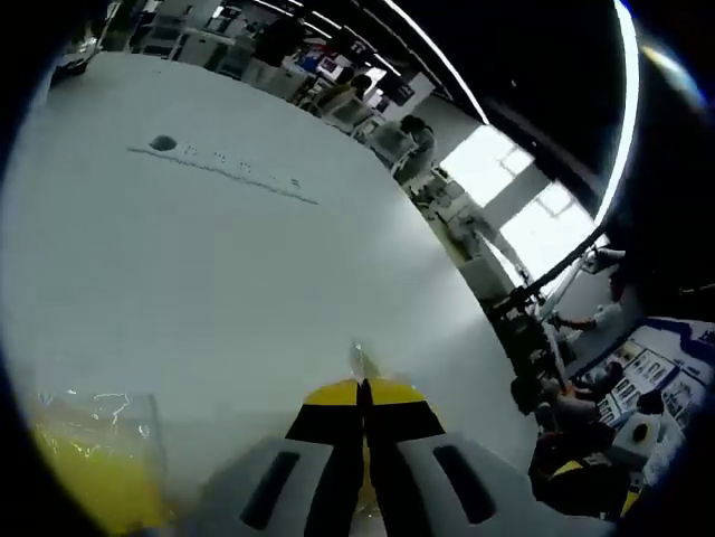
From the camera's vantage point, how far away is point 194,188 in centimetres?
19.7

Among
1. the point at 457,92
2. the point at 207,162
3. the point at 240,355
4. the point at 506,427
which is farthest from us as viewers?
the point at 457,92

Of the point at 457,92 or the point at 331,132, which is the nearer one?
the point at 331,132

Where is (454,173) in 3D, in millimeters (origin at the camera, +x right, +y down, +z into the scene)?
(2112, -2173, 4848)

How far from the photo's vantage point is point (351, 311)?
0.25 meters

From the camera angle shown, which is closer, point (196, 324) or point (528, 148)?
point (196, 324)

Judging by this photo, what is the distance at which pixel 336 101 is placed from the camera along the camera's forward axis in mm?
1901

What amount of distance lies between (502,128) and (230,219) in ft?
19.55

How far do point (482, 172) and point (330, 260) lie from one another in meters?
5.34

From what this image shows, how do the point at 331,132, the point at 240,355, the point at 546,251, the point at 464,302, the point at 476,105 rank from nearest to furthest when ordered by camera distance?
1. the point at 240,355
2. the point at 464,302
3. the point at 331,132
4. the point at 546,251
5. the point at 476,105

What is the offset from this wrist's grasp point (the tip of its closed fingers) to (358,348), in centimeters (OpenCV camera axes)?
(-0.2, 2.7, 9.6)

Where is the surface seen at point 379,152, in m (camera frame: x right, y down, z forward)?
(0.199, -1.361, 2.546)

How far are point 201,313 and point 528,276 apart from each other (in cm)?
461.3

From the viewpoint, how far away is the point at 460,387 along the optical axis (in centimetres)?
28.3

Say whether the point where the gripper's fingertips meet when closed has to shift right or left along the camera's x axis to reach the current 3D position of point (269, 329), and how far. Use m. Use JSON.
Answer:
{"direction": "left", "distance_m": 0.071}

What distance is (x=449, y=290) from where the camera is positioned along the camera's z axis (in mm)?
482

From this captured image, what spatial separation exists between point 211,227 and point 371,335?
0.645ft

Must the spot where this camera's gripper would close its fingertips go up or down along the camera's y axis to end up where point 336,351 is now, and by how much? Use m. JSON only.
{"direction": "down", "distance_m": 0.024}

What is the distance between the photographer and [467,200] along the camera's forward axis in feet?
14.68

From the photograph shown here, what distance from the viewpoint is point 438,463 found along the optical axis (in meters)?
0.04

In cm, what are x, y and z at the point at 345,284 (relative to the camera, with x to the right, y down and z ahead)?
(-1.9, 1.9, 27.1)

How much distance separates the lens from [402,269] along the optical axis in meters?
0.39

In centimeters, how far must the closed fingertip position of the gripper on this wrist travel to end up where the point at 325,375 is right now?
7.2

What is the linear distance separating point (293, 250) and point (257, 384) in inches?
5.89

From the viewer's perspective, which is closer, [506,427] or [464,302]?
[506,427]

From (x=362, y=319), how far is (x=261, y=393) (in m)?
0.14

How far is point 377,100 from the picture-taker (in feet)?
9.31
